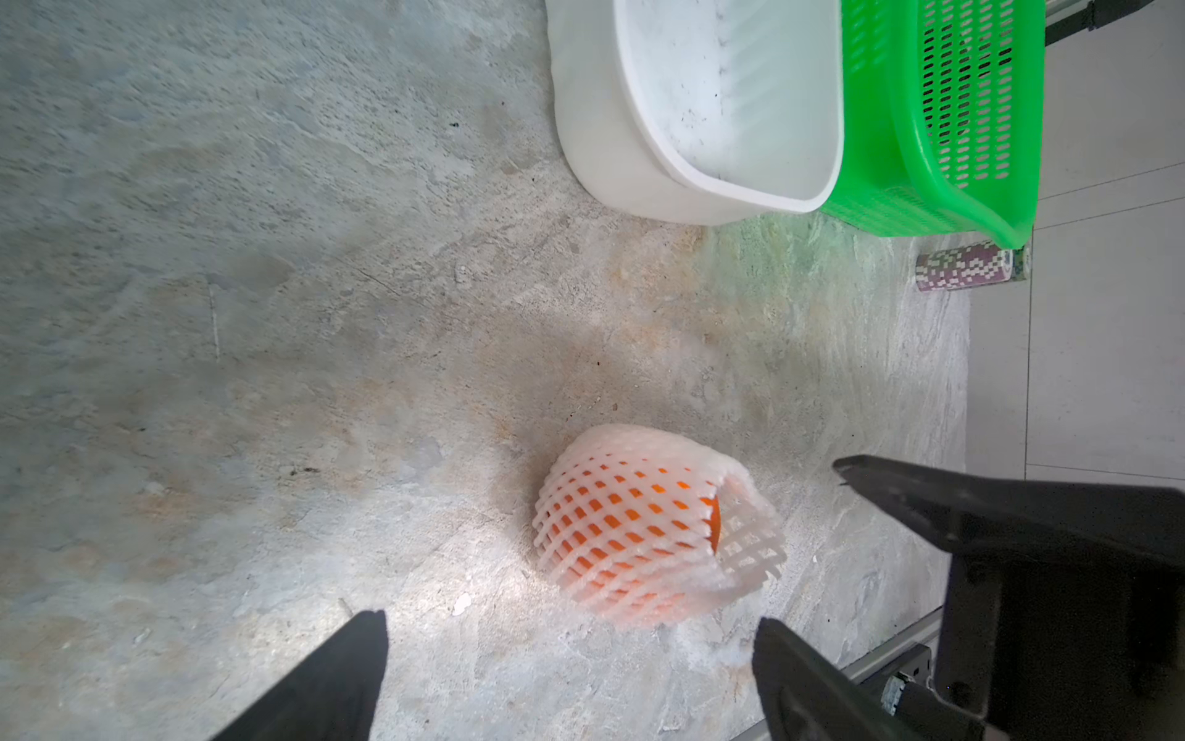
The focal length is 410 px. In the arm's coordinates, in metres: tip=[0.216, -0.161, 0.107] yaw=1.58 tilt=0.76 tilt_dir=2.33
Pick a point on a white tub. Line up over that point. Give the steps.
White tub: at (701, 88)
Spot straight below the gripper: (446, 522)
Offset right in the image: about 0.152 m
Offset up in the image: about 0.226 m
Image right, in the arm's axes = (cos(yaw), sin(yaw)) = (cos(1.58), sin(1.58)) = (-0.009, 1.000)
Image up, in the arm's axes = (-sin(yaw), cos(yaw)) = (-1.000, -0.009)
Move = offset right * image right + offset up * image up = 0.152 * (-0.009, 1.000) + 0.226 * (-1.000, -0.009) = (-0.227, 0.150) m
New position = tip + move = (0.216, -0.161) + (-0.227, 0.150) = (-0.011, -0.011) m
Length of the move = sqrt((-0.227)^2 + 0.150^2) = 0.272 m
Lined up before the move (within 0.02 m)? 0.272 >= 0.02, so no
